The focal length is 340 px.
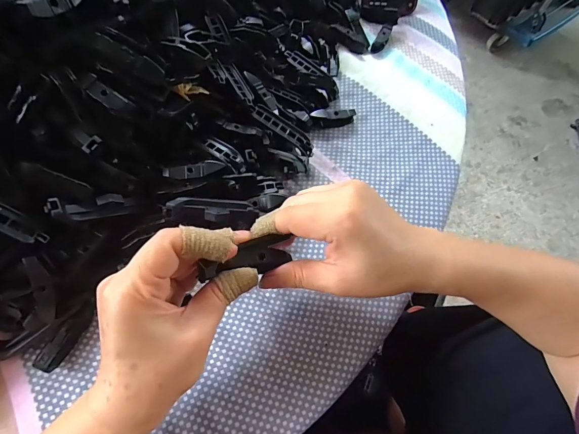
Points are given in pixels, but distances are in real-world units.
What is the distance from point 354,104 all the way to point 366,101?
15mm

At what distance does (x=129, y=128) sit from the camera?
27.3 cm

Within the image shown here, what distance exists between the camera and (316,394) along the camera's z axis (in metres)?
0.256

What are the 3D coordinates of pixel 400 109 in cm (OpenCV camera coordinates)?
(12.8, -12.4, 38.8)

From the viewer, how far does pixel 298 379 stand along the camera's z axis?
0.259 m

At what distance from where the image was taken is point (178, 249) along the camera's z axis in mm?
181

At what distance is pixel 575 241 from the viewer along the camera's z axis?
4.098 feet

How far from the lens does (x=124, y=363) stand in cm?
17.0

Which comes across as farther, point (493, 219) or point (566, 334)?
point (493, 219)

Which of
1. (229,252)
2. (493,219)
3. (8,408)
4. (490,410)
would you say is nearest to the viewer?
(229,252)

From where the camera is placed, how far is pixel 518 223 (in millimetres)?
1256

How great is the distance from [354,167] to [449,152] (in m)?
0.108

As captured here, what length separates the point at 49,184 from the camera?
0.249 metres

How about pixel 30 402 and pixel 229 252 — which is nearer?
pixel 229 252

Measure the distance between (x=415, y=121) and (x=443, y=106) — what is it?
44 mm

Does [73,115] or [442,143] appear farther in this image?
[442,143]

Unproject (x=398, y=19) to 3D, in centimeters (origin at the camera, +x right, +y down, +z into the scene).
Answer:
(15.0, -27.2, 46.4)

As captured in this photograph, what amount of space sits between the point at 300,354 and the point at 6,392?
0.708 feet

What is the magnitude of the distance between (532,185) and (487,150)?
0.220 m

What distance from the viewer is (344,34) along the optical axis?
1.371ft

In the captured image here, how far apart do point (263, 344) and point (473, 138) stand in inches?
59.51

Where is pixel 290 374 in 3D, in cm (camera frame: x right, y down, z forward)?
(0.1, 12.2, 26.1)

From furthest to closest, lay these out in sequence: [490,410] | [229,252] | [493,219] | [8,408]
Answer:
[493,219] → [490,410] → [8,408] → [229,252]
